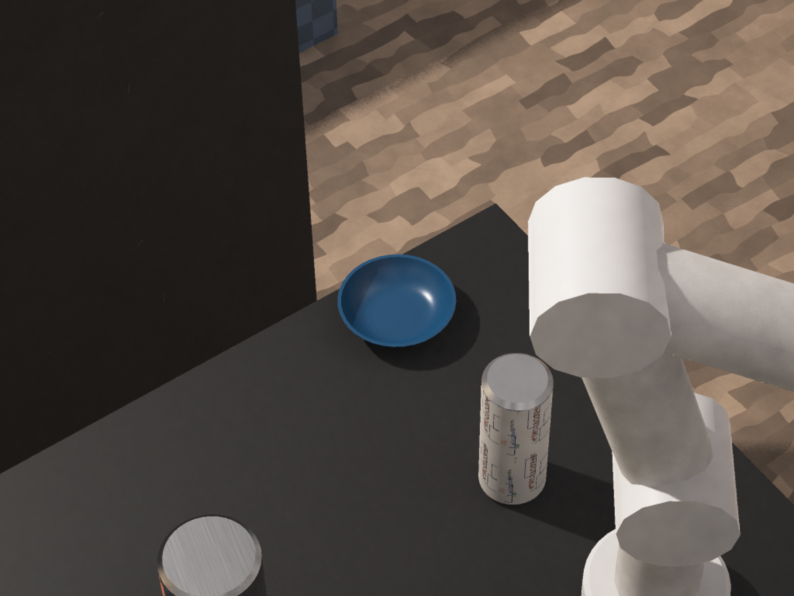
In three-dimensional space, how far apart are the can near (x=515, y=427) and the bowl near (x=396, y=300)? I need it in m. Digits only.
=> 0.25
From the camera's point of view, is point (x=512, y=70) more than 7 m away?
=> No.
For this image, determine the depth of the bowl near (x=396, y=300). I need it in m. Digits only.
=> 1.69
Point (x=319, y=582) and point (x=273, y=92): distance? I need it in m. Digits only.
=> 0.67
Answer this for the image: point (x=273, y=92) closer to the camera than the can near (x=515, y=427)?
=> No.
what is distance of point (x=485, y=455) to the camera
I need it in m. Digits only.
=> 1.53
Distance of point (x=610, y=502) from the lens? I need it in m. Digits only.
=> 1.57
